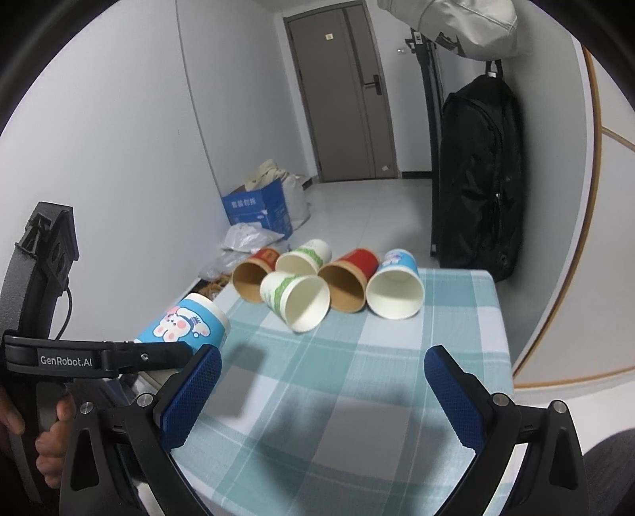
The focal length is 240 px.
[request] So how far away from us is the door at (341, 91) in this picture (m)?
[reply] Approx. 1.865m
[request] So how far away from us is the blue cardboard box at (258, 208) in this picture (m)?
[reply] Approx. 1.257m
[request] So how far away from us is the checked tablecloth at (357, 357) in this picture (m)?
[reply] Approx. 0.258m
